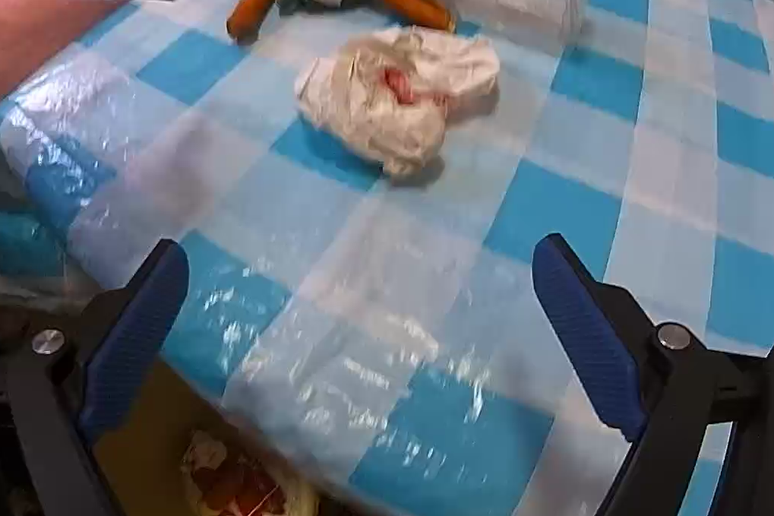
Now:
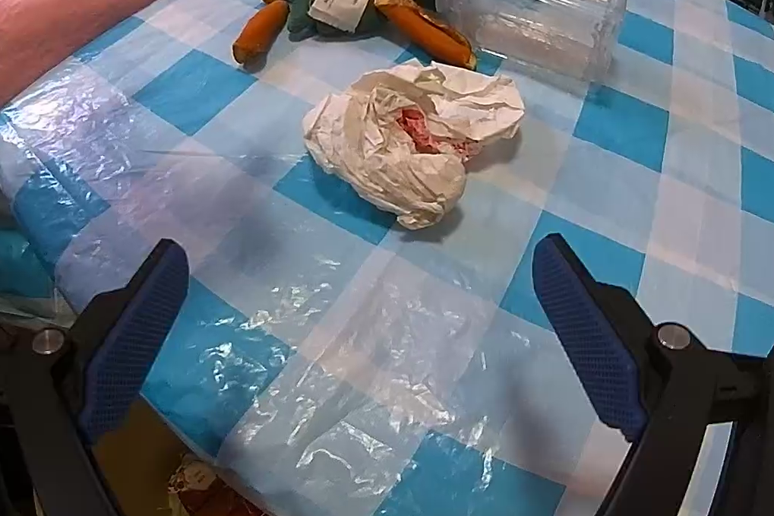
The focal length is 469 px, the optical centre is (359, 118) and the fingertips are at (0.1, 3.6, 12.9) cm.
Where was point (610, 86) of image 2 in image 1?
[585, 45]
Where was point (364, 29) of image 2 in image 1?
[349, 2]
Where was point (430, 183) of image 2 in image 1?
[412, 133]
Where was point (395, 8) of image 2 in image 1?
out of view
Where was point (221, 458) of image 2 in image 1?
[227, 397]
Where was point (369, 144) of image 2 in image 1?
[355, 101]
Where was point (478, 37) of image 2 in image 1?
[457, 5]
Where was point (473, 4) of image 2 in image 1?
out of view
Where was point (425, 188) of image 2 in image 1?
[408, 138]
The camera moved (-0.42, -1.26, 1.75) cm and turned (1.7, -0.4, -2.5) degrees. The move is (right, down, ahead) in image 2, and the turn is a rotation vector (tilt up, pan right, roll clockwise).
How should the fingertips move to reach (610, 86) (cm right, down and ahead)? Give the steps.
Same point in image 1: (585, 45)
Lens distortion: too large to triangulate
Estimated depth ~ 26.1 cm
Right of the camera ~ 15.5 cm
Down from the camera ~ -2.0 cm
From the fingertips = (right, down, depth) - fingertips = (15.5, -2.0, 26.1) - (0.1, 3.6, 12.9) = (15.4, -5.6, 13.2) cm
Is that point where the fingertips would close? no
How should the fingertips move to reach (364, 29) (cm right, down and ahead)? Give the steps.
Same point in image 1: (349, 2)
Lens distortion: too large to triangulate
Estimated depth ~ 29.0 cm
Right of the camera = (x - centre x) * depth / focal length = (364 - 359) * 29.0 / 469 = 0.3 cm
Down from the camera = (y - centre y) * depth / focal length = (29 - 118) * 29.0 / 469 = -5.5 cm
From the fingertips = (right, down, depth) - fingertips = (0.3, -5.5, 29.0) - (0.1, 3.6, 12.9) = (0.2, -9.1, 16.1) cm
Is that point where the fingertips would close? no
